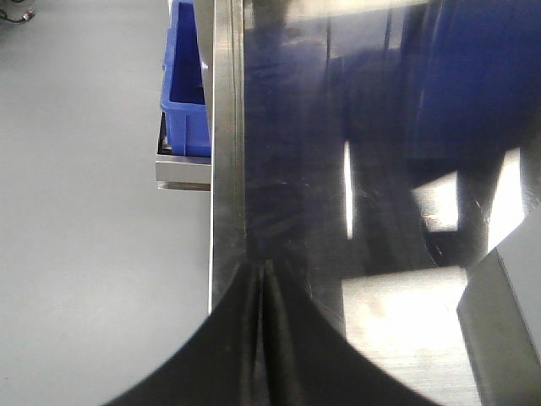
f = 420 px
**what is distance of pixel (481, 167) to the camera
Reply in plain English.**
The distance between the lens and pixel (481, 167) is 0.353 m.

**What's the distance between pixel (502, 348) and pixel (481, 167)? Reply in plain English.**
The distance from pixel (502, 348) to pixel (481, 167) is 0.152 m.

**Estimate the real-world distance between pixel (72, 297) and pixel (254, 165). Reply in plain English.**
The estimated distance from pixel (254, 165) to pixel (72, 297) is 0.935 m.

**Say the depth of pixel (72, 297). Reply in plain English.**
Measured from the camera, pixel (72, 297) is 1.085 m away.

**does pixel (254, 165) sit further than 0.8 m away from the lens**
no

